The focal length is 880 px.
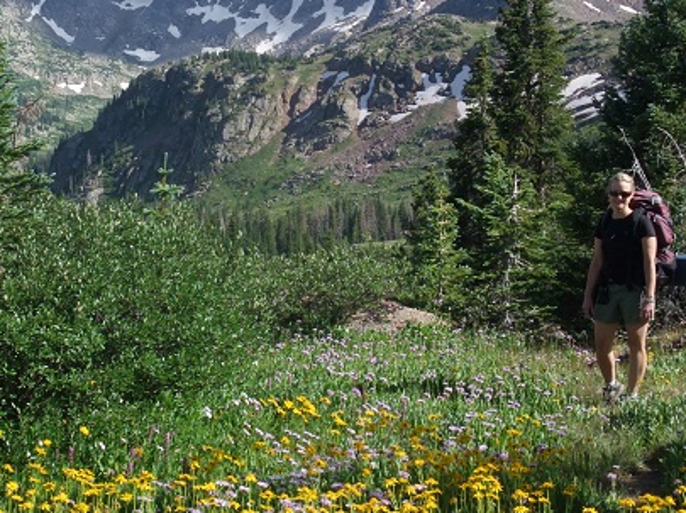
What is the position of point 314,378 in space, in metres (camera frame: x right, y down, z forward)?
(-0.43, 1.78, 12.92)

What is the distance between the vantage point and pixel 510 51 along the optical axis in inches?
1615

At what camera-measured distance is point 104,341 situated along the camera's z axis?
35.5ft

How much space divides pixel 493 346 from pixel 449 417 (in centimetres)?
658

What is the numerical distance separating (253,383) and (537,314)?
11.0 m

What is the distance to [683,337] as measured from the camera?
1616 cm

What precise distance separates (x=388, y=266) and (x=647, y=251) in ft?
57.3

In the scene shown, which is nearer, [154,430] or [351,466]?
[351,466]

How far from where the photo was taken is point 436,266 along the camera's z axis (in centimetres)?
2987

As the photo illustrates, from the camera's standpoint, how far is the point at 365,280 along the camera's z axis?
2563cm

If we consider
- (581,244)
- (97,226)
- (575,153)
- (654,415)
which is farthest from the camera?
(575,153)

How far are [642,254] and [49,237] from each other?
337 inches

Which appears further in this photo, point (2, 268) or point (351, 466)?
point (2, 268)

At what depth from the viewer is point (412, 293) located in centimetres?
2857

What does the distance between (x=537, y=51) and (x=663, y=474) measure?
1388 inches

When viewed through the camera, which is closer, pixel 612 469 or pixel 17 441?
pixel 612 469

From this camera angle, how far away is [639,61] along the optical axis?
83.7 ft

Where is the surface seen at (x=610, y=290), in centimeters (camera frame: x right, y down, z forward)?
(311, 39, 1045)

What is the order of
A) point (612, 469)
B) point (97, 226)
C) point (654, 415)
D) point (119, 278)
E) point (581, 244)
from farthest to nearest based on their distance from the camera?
point (581, 244) > point (97, 226) > point (119, 278) > point (654, 415) > point (612, 469)

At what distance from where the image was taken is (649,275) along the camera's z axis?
32.3 feet

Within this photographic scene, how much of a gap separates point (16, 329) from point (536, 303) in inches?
594

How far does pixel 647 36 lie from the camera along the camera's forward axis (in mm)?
24609

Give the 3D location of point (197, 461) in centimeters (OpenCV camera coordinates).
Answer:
(-140, 197, 844)
